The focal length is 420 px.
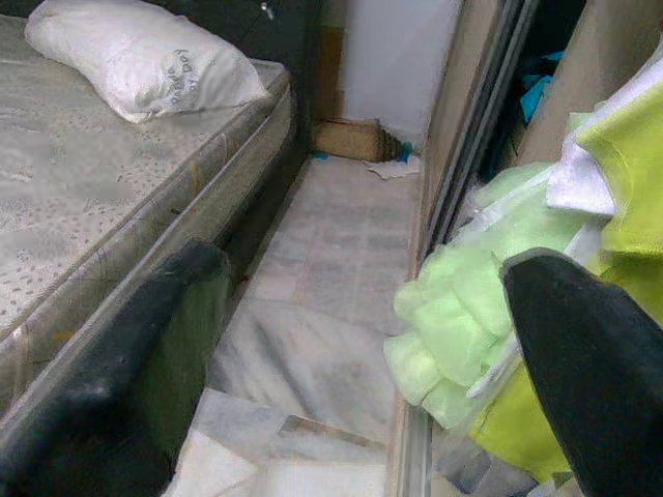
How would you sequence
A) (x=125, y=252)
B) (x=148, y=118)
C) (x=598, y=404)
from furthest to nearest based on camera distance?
(x=148, y=118) > (x=125, y=252) > (x=598, y=404)

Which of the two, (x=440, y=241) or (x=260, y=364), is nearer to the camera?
(x=260, y=364)

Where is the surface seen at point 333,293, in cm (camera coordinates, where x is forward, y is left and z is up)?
(114.5, -0.2, -13.4)

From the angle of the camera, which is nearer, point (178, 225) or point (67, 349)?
point (67, 349)

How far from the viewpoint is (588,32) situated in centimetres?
75.5

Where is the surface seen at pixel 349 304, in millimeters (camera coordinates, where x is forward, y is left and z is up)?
(1122, -46, -161)

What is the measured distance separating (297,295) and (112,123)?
591 mm

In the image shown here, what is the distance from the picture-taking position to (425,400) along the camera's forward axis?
2.009 ft

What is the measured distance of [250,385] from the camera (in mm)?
915

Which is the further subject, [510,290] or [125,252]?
[125,252]

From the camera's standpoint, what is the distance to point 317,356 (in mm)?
987

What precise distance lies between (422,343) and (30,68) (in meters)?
1.202

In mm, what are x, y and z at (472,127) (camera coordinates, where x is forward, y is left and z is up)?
(901, -300, 248)

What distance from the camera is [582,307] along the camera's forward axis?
0.074 metres

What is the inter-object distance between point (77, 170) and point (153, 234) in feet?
0.638

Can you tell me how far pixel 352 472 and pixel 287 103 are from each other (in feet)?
3.359

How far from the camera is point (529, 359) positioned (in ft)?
0.308

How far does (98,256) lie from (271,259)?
0.629 meters

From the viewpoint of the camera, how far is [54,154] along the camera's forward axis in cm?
78.5

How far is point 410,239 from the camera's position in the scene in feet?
4.452

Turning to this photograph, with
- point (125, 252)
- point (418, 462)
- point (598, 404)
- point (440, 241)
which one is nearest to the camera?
point (598, 404)

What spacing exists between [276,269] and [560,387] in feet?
3.703

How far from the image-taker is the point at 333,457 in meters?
0.828
